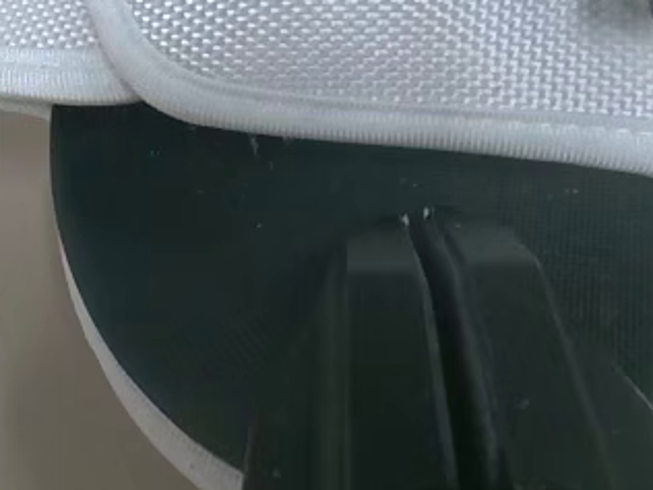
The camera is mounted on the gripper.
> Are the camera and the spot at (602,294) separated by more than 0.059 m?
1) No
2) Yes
2
